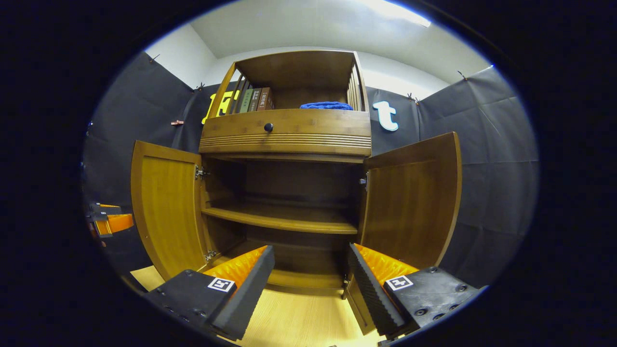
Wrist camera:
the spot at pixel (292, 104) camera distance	81.0cm
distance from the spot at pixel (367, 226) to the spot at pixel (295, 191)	47.9cm
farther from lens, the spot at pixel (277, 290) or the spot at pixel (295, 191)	the spot at pixel (295, 191)
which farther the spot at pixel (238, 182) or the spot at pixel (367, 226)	the spot at pixel (238, 182)
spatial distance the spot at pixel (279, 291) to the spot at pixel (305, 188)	58.0cm
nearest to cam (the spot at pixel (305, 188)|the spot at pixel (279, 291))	the spot at pixel (279, 291)
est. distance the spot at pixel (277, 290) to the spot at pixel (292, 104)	108.0cm
